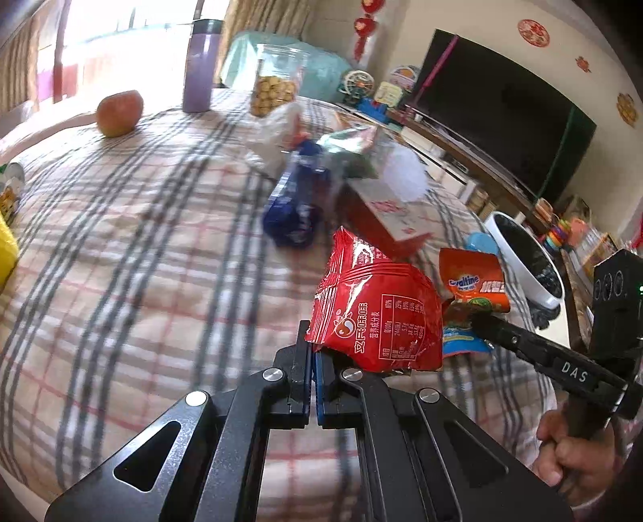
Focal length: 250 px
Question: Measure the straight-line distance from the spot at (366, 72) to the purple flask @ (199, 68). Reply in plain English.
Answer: Straight-line distance, the spot at (366, 72) to the purple flask @ (199, 68): 1729 mm.

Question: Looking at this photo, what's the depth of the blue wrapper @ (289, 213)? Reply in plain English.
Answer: The blue wrapper @ (289, 213) is at a depth of 172 mm.

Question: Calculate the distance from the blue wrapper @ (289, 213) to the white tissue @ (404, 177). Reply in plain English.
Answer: Going straight from the blue wrapper @ (289, 213) to the white tissue @ (404, 177) covers 137 mm.

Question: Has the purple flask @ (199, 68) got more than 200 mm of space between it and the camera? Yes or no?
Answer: Yes.

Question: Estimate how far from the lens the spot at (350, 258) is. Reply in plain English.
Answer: From where the picture was taken, the spot at (350, 258) is about 110 mm away.

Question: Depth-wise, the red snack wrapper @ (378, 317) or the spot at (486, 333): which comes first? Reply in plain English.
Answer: For the red snack wrapper @ (378, 317) versus the spot at (486, 333), closer to the camera is the red snack wrapper @ (378, 317).

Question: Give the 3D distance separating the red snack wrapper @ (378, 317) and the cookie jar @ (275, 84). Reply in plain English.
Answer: The real-world distance between the red snack wrapper @ (378, 317) and the cookie jar @ (275, 84) is approximately 451 mm.

